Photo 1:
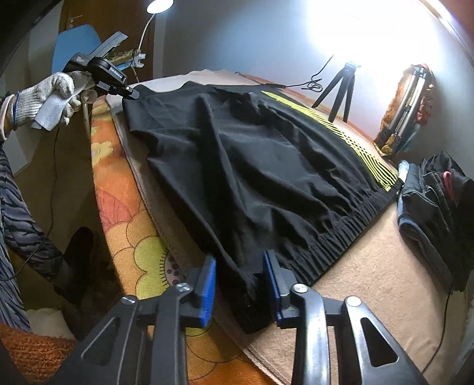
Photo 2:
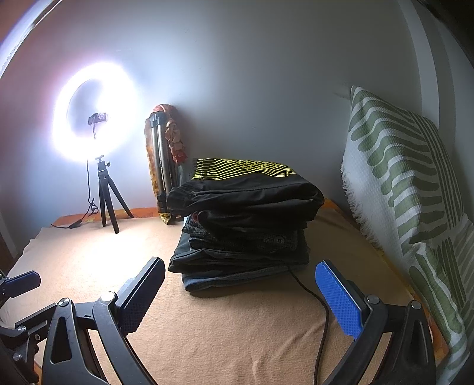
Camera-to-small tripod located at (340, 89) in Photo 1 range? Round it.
33 centimetres

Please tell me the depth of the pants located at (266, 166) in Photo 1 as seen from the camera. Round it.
20 centimetres

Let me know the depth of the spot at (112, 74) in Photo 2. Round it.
35 centimetres

